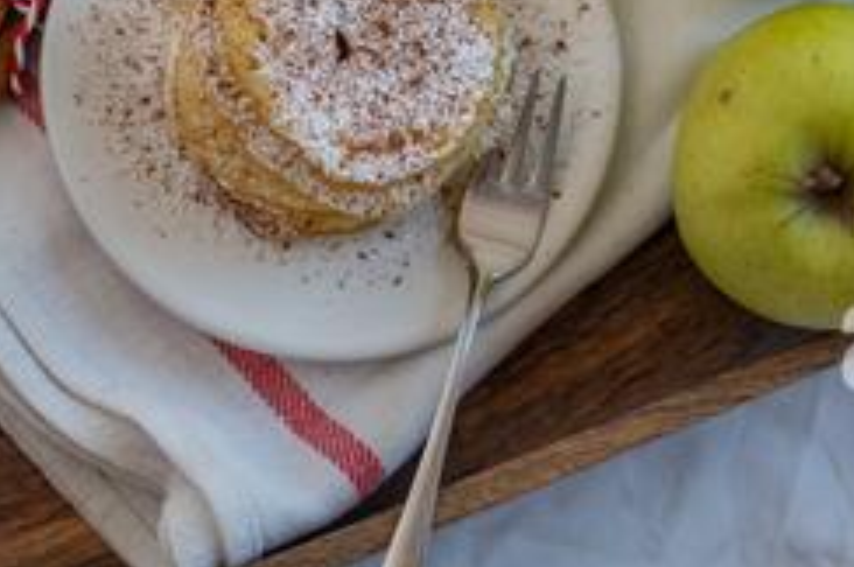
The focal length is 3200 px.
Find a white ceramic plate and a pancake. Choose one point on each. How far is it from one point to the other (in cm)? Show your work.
White ceramic plate: pixel (218, 246), depth ≈ 80.5 cm
Pancake: pixel (309, 92), depth ≈ 78.9 cm
Difference in the image plane ≈ 4.6 cm
Depth difference = 80.5 - 78.9 = 1.6 cm
Total distance = √(difference in the image plane² + depth difference²) = √(4.6² + 1.6²) = 4.9 cm
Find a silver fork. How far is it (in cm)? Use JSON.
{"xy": [488, 257], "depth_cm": 80.2}
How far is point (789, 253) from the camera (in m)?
0.78
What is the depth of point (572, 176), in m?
0.81
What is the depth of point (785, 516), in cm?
84.5
